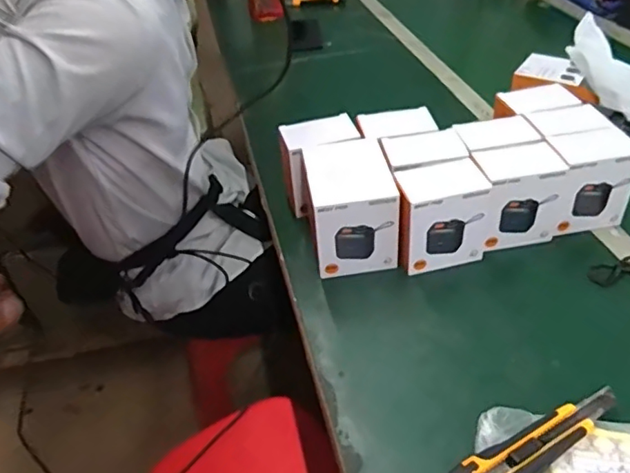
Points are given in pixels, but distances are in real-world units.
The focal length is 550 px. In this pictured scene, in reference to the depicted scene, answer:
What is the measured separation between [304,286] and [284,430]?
0.939 ft

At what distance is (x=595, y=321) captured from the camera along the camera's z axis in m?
0.593

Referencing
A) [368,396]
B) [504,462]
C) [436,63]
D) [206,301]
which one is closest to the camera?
[504,462]

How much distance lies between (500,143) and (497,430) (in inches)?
13.78

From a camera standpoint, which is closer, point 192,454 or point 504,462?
point 504,462

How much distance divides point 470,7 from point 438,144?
145.1cm

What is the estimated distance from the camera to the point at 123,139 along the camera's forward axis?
735 millimetres

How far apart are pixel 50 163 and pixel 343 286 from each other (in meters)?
0.397

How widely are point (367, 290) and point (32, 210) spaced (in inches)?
34.04

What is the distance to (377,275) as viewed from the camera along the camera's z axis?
0.676m

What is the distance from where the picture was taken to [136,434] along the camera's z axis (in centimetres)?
156.4

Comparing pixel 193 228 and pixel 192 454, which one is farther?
pixel 193 228

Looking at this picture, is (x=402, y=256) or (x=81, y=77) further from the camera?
(x=402, y=256)

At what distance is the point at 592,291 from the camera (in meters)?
0.630

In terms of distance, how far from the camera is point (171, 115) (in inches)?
30.43

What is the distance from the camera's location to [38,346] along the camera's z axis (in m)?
1.455

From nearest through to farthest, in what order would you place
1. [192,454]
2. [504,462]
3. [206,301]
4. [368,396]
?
[504,462] → [368,396] → [192,454] → [206,301]

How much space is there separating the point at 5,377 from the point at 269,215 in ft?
3.457

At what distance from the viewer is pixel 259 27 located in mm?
1502

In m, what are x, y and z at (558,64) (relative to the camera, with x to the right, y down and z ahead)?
(0.444, -0.313, 0.979)

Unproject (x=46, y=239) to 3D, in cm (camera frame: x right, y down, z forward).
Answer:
(-62.2, 0.6, 130.5)

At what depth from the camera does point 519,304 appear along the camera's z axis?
628mm

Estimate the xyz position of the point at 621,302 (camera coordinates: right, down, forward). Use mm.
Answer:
(349, 75, 612)
